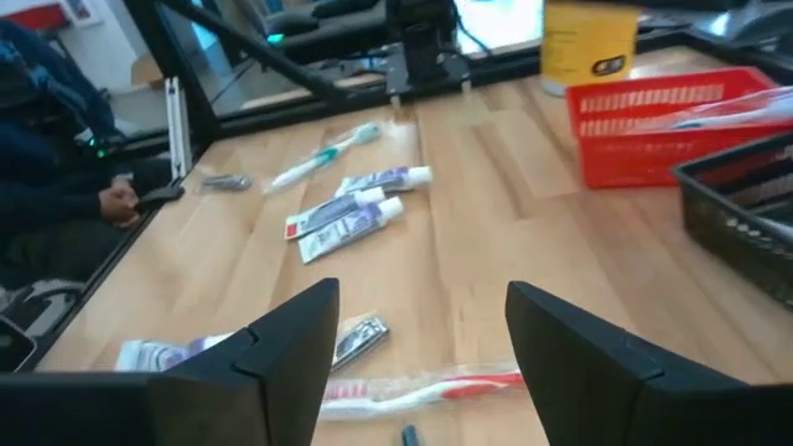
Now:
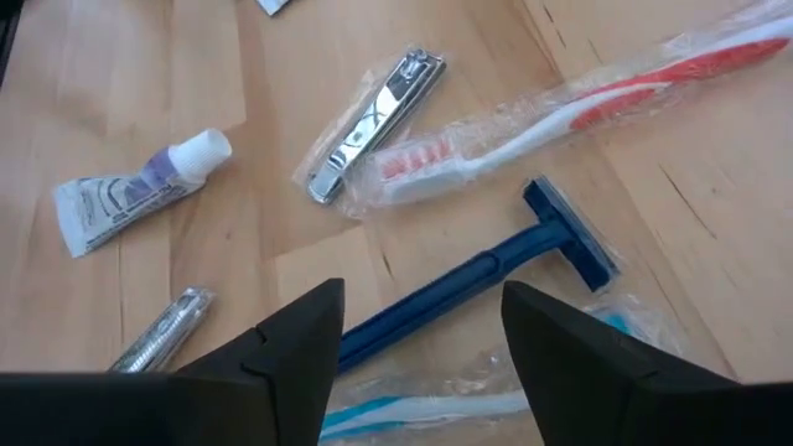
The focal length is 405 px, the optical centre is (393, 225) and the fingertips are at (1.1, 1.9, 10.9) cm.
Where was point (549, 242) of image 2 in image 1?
out of view
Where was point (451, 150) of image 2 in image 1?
[368, 391]
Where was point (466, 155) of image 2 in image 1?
[375, 398]
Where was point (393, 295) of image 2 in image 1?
out of view
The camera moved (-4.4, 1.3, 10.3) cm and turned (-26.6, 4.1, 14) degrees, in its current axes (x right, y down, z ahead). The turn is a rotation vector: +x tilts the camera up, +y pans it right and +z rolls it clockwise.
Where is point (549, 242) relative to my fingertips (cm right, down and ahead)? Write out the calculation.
In image 1: out of view, so can't triangulate
Depth by eye ~ 12.3 cm
Right of the camera = (x - centre x) * depth / focal length = (549 - 393) * 12.3 / 405 = 4.7 cm
Down from the camera = (y - centre y) * depth / focal length = (242 - 225) * 12.3 / 405 = 0.5 cm
Offset = (right, down, depth) - fingertips = (4.7, 0.5, 12.3) - (1.1, 1.9, 10.9) = (3.6, -1.4, 1.4) cm
Between the fingers? no
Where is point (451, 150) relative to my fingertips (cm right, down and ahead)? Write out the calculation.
In image 1: (368, 391)
Lens distortion: small
Without the rotation = (368, 391) rotated by (26.6, -4.1, -14) degrees = (357, 201)
Shift in x = 357 - 451 = -94 px
Pixels from centre = 357 - 393 = -36 px
Depth = (focal length * move right - pixels from centre * move ahead) / shift = (405 * (-4.4) - (-36) * 10.3) / (-94) = (-1782 - (-370.8)) / (-94) = -1411.2 / (-94) = 15.0 cm
Right of the camera = (x - centre x) * depth / focal length = (451 - 393) * 15.0 / 405 = 2.1 cm
Down from the camera = (y - centre y) * depth / focal length = (150 - 225) * 15.0 / 405 = -2.8 cm
Offset = (right, down, depth) - fingertips = (2.1, -2.8, 15.0) - (1.1, 1.9, 10.9) = (1.0, -4.7, 4.1) cm
Between the fingers? no
